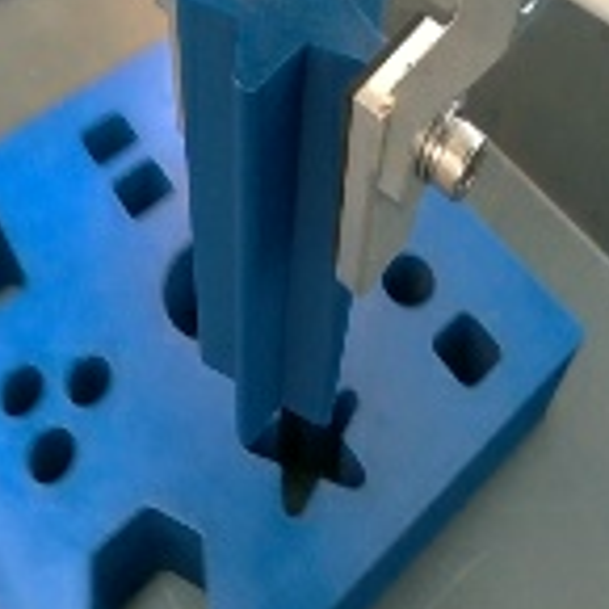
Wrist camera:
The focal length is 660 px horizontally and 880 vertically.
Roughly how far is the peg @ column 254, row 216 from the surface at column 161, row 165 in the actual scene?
Around 7.3in.
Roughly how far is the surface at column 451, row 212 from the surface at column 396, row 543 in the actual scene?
Around 4.7in.
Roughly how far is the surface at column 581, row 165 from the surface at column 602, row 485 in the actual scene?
Around 5.1in.
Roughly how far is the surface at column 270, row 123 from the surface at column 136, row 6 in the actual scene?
Around 14.2in.
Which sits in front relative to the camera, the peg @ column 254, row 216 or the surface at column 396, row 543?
The peg @ column 254, row 216.
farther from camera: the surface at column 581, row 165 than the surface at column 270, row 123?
Yes.
